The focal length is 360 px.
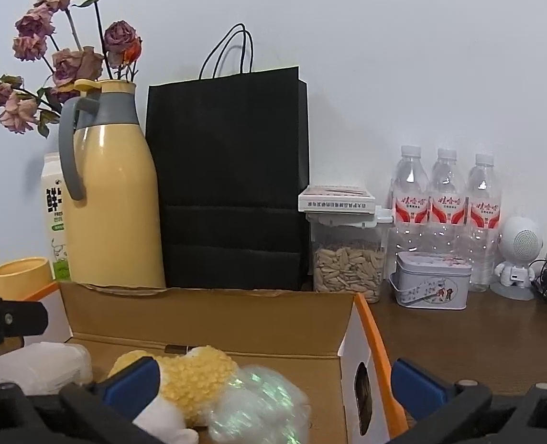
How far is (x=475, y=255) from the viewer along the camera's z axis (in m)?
0.503

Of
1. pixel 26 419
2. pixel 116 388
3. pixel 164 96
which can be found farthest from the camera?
pixel 164 96

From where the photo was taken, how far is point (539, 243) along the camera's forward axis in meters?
0.461

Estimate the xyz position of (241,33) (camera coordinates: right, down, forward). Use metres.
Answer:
(-0.056, -0.343, 0.575)

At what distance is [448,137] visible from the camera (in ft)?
1.753

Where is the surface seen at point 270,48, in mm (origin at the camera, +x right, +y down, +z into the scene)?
(-5, -307, 572)

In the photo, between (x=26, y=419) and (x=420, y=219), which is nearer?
(x=26, y=419)

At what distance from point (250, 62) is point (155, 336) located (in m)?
0.474

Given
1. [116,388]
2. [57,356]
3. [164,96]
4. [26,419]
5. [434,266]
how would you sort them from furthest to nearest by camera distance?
[164,96] → [434,266] → [57,356] → [116,388] → [26,419]

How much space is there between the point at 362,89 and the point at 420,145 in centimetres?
13.3

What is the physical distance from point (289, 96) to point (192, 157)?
171 mm

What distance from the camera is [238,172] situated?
0.506 m

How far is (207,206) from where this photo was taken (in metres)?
0.526

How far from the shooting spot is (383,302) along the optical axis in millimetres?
474

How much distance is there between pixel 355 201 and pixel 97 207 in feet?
1.040

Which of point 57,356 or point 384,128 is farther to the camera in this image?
point 384,128

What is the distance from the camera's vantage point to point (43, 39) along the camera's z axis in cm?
48.7

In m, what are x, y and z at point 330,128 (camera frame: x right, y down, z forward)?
(0.093, -0.158, 0.577)

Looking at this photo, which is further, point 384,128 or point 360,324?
point 384,128

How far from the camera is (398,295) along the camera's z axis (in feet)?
1.526

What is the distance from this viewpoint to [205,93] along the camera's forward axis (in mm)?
507

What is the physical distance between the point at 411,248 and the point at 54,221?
0.578m

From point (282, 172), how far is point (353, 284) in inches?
7.15
